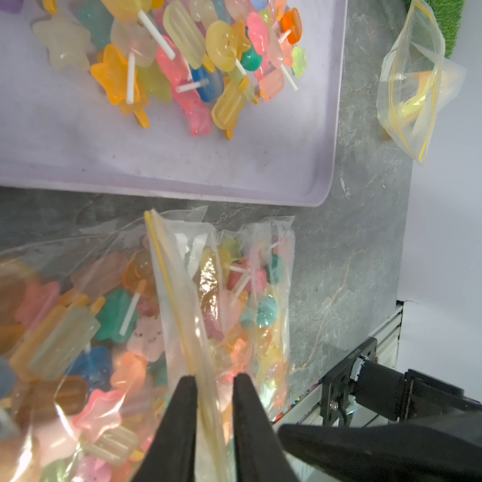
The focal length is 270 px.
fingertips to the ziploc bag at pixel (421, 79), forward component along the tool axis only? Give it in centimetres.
32.3cm

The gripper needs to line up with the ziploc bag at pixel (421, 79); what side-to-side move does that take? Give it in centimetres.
26.7cm to the right

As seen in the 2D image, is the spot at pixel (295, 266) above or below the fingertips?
above

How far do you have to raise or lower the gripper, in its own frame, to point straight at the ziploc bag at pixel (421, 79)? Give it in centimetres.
10.1cm up

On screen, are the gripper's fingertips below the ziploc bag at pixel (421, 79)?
yes

